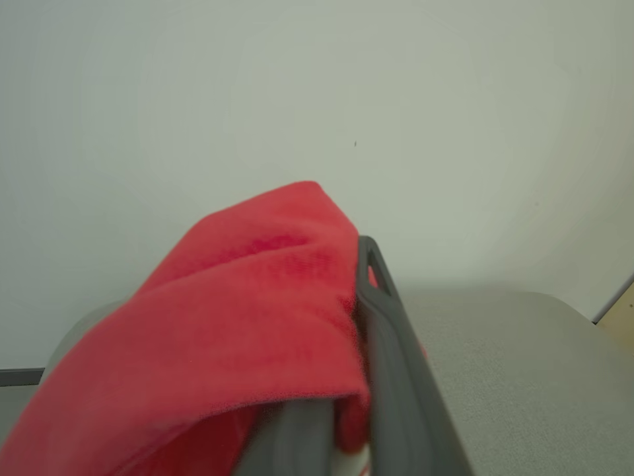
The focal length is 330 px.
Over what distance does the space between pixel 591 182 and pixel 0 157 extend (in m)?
0.87

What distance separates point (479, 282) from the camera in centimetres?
63.8

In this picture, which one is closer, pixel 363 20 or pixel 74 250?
pixel 363 20

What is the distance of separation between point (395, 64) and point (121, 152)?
14.23 inches

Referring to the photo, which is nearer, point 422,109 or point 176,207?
point 422,109

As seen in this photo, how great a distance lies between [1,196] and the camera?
0.43 m

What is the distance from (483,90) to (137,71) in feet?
1.41

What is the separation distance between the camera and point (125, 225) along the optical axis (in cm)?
49.0

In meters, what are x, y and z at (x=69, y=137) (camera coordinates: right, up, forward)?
(-0.300, 0.123, 0.404)

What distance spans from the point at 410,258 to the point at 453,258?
85mm

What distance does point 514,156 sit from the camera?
488mm

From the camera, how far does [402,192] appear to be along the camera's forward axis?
0.51m

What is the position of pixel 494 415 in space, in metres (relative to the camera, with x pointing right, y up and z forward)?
(0.204, -0.204, 0.359)

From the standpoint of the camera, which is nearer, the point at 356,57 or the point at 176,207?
the point at 356,57

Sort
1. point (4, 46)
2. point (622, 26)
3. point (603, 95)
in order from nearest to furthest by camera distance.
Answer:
1. point (4, 46)
2. point (622, 26)
3. point (603, 95)

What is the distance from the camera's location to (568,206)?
1.805ft

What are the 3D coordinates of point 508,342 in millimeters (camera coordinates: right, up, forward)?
(285, -156, 467)

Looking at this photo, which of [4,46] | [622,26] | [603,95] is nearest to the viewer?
[4,46]

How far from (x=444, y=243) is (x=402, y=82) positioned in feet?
0.96

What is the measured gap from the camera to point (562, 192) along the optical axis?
530 millimetres

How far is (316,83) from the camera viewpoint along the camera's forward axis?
0.40 m

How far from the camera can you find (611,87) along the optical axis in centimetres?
43.3

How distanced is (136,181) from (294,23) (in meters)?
0.29
